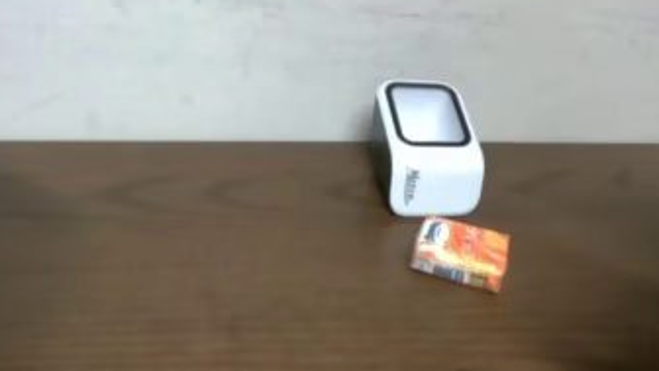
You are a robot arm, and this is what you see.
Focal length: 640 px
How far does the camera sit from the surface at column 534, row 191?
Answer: Roughly 64.6 centimeters.
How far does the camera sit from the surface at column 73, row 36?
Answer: Roughly 60.6 centimeters.
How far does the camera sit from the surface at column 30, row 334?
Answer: Roughly 42.3 centimeters.
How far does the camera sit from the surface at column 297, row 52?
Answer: Roughly 64.4 centimeters.
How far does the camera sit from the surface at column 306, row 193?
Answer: Roughly 60.1 centimeters.
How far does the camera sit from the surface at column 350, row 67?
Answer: Roughly 66.0 centimeters.
